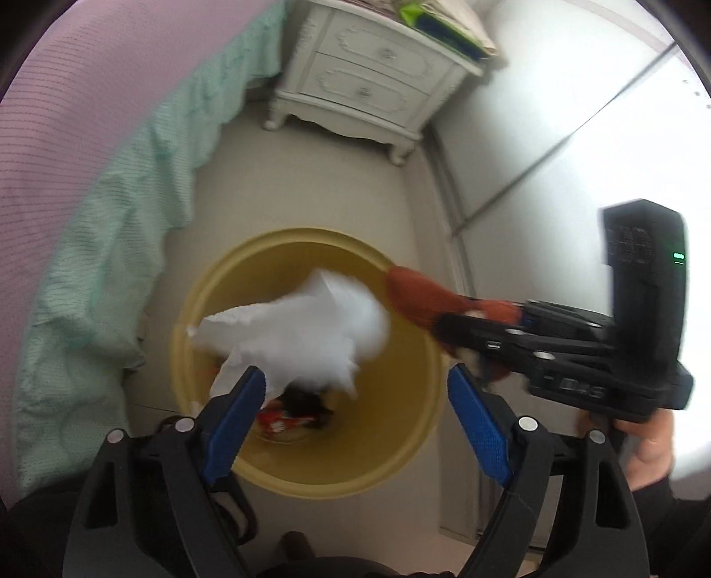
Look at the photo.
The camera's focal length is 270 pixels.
The difference in camera distance, point (273, 122) minus point (202, 93), is 16 in.
From the lens, point (493, 97) is about 21 in away.
The actual distance between point (493, 97) and point (273, 122) is close to 26 in.
The real-world distance between point (202, 93) and point (469, 182) is approximately 25 in.
Looking through the camera, point (539, 310) is about 6 in away.
Looking at point (441, 168) and point (469, 182), what sits nearer the lens is point (469, 182).
